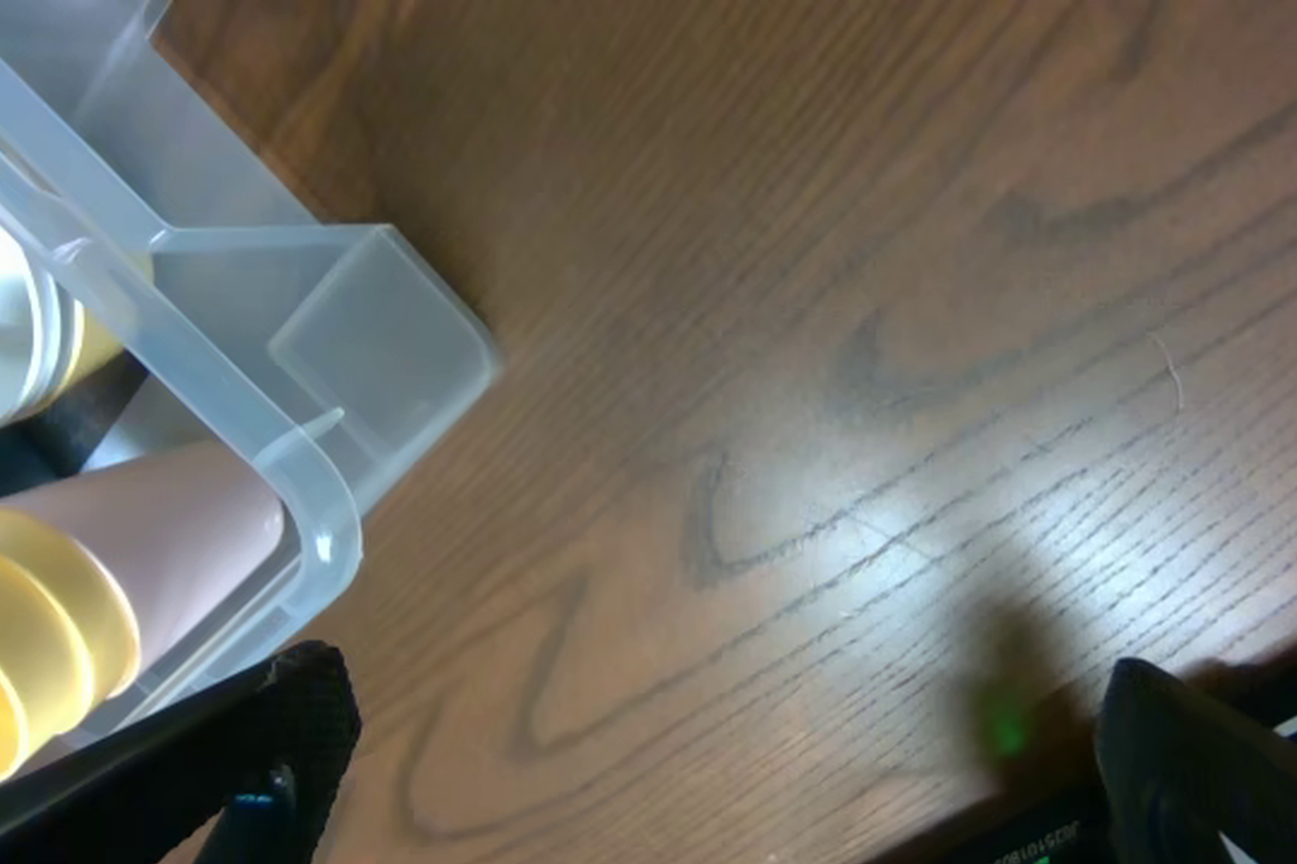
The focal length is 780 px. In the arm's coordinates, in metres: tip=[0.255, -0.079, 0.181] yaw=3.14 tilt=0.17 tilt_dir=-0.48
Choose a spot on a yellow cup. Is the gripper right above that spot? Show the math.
Yellow cup: at (44, 629)
Where the gripper would land: (799, 341)
Offset right in the picture ≈ -0.197 m
Offset up in the picture ≈ -0.059 m
Picture right, in the arm's axes = (cos(yaw), sin(yaw)) = (cos(3.14), sin(3.14)) = (-1.000, 0.002)
Picture up, in the arm's axes = (-sin(yaw), cos(yaw)) = (-0.002, -1.000)
Move = offset right × picture right + offset up × picture up = -0.197 × (-1.000, 0.002) + (-0.059) × (-0.002, -1.000) = (0.197, 0.059) m
Target = tip + move = (0.255, -0.079) + (0.197, 0.059) = (0.452, -0.020) m
Distance to move = √(0.197² + 0.059²) = 0.206 m
Lined up (within 0.02 m)? 0.206 ≥ 0.02, so no
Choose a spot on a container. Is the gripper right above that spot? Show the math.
Container: at (297, 323)
Where the gripper would land: (799, 341)
Offset right in the picture ≈ -0.193 m
Offset up in the picture ≈ 0.000 m
Picture right, in the arm's axes = (cos(yaw), sin(yaw)) = (cos(3.14), sin(3.14)) = (-1.000, 0.002)
Picture up, in the arm's axes = (-sin(yaw), cos(yaw)) = (-0.002, -1.000)
Move = offset right × picture right + offset up × picture up = -0.193 × (-1.000, 0.002) + 0.000 × (-0.002, -1.000) = (0.193, 0.000) m
Target = tip + move = (0.255, -0.079) + (0.193, 0.000) = (0.448, -0.079) m
Distance to move = √(0.193² + 0.000²) = 0.193 m
Lined up (within 0.02 m)? 0.193 ≥ 0.02, so no
